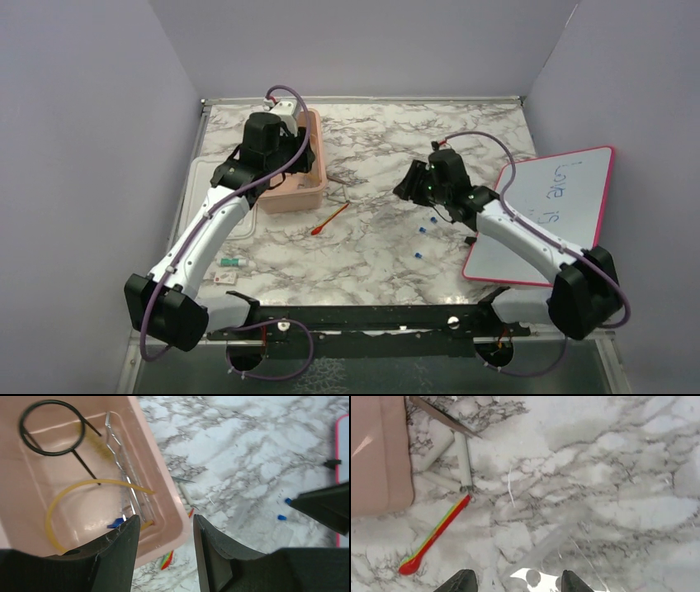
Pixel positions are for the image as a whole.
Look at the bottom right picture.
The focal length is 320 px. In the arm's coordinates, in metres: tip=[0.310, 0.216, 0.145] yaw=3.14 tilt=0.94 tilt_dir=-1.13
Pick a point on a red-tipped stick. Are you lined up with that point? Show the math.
Red-tipped stick: pixel (434, 538)
Where the gripper would land if lowered vertically: (602, 551)
Error right in the image ≈ -0.190 m
Error up in the image ≈ 0.008 m
Image right, in the arm's axes = (cos(yaw), sin(yaw)) = (cos(3.14), sin(3.14)) = (-1.000, 0.002)
Image up, in the arm's axes = (-sin(yaw), cos(yaw)) = (-0.002, -1.000)
Move = error right × image right + error up × image up = -0.190 × (-1.000, 0.002) + 0.008 × (-0.002, -1.000) = (0.190, -0.008) m
New position = tip + move = (0.310, 0.216) + (0.190, -0.008) = (0.500, 0.208) m
Distance to move = √(0.190² + (-0.008)²) = 0.190 m
Lined up (within 0.02 m)? 0.190 ≥ 0.02, so no
